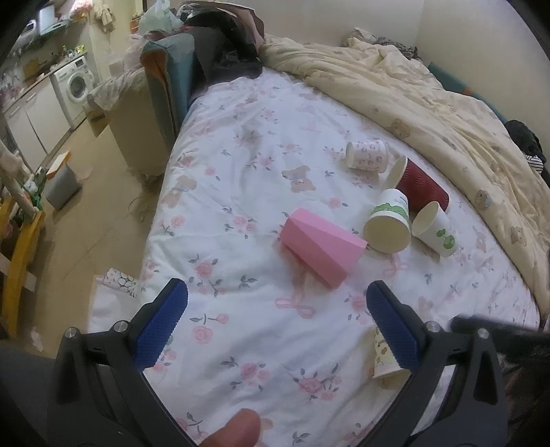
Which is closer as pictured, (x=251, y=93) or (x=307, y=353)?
(x=307, y=353)

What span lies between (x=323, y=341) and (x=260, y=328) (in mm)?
75

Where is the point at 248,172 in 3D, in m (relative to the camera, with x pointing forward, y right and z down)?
(0.352, -0.048, -0.082)

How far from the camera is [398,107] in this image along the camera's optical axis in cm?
45.2

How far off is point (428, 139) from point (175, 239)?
585 millimetres

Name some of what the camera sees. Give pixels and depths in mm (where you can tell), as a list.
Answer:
- grey bin (64, 186)
- pink faceted cup (321, 246): 229 mm
- pink-patterned paper cup (368, 155): 356 mm
- dark red ribbed cup (425, 189): 300 mm
- bed (261, 144): 398 mm
- cream quilt (430, 103): 595 mm

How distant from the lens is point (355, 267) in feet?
0.898

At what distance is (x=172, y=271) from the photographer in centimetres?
23.2

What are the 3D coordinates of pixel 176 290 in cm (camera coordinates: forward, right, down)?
(9.7, -5.2, 3.6)

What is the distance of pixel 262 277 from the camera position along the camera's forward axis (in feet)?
0.825

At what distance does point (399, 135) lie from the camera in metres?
0.462

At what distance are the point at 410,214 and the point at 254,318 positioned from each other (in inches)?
12.49

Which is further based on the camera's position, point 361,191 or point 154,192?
point 154,192

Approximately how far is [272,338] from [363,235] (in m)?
0.188

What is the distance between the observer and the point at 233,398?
6.28 inches

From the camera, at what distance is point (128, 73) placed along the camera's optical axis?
1.489 feet

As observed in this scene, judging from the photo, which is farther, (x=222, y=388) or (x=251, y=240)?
(x=251, y=240)

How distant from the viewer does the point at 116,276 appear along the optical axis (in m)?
0.507
